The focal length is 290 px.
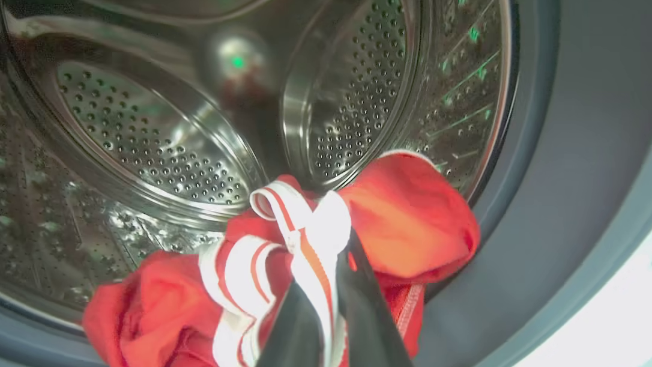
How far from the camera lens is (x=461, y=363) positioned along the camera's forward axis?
0.17 m

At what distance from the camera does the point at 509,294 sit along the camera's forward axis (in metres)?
0.17

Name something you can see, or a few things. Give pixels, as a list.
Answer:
- gasket (543, 185)

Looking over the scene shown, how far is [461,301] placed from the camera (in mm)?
194

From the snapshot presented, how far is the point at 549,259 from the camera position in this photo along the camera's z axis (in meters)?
0.16
